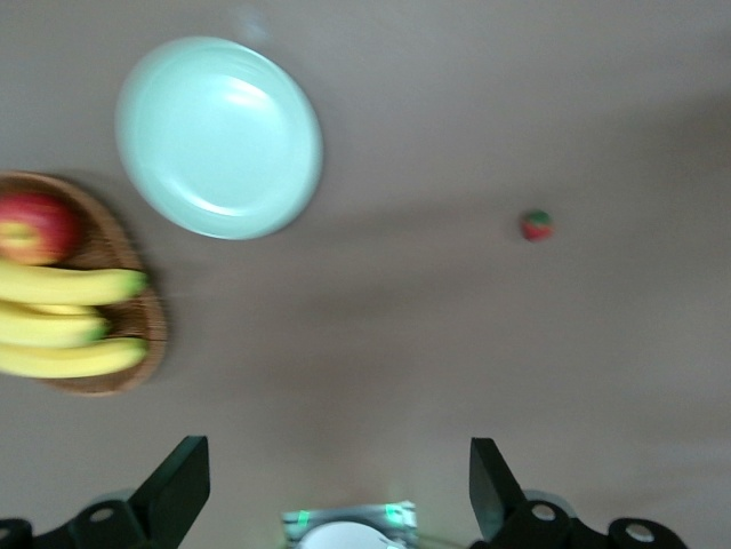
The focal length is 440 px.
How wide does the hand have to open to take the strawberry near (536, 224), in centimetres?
3.7

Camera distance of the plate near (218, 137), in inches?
18.7

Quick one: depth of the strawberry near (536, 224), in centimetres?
50.3

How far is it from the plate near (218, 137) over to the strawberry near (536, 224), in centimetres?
36.5

